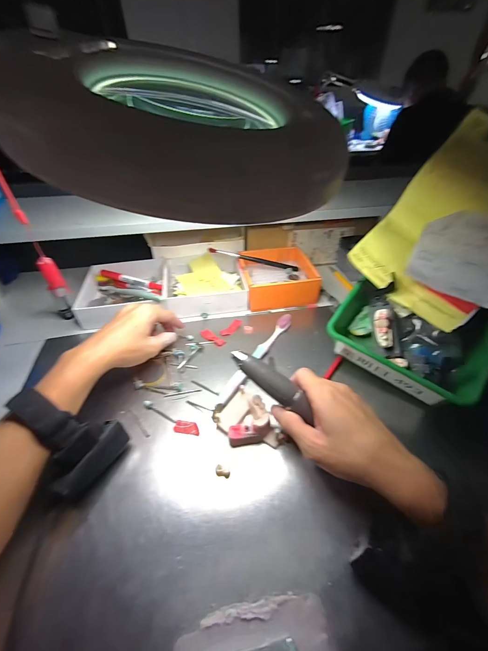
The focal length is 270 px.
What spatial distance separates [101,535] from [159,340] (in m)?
0.191

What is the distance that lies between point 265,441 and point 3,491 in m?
0.220

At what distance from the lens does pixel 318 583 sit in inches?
8.22

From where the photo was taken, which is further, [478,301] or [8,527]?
[478,301]

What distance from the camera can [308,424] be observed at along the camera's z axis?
0.253 metres

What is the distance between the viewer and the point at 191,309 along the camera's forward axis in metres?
0.430

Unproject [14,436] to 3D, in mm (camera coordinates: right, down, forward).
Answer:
(-187, 91, 224)

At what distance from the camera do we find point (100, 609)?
0.200 m

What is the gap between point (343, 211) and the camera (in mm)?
456

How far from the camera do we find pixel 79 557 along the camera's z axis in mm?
219

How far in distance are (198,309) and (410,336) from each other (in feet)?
0.975

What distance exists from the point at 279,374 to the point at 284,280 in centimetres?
23.9

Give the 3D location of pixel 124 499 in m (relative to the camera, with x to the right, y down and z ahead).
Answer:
(-0.111, 0.160, 0.253)

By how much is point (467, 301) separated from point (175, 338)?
35.8 centimetres

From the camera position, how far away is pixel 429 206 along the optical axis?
309 mm

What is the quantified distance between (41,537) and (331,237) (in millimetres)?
563

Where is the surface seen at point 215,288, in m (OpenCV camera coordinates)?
(-0.049, -0.063, 0.460)

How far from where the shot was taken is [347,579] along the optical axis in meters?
0.209

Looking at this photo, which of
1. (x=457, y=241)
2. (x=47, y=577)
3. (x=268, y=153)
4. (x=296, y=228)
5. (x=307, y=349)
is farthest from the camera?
(x=296, y=228)

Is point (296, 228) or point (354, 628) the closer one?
point (354, 628)

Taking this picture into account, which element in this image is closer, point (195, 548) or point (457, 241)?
point (195, 548)

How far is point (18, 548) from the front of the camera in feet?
0.703

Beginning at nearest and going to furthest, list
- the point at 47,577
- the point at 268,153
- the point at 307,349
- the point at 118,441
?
the point at 268,153, the point at 47,577, the point at 118,441, the point at 307,349
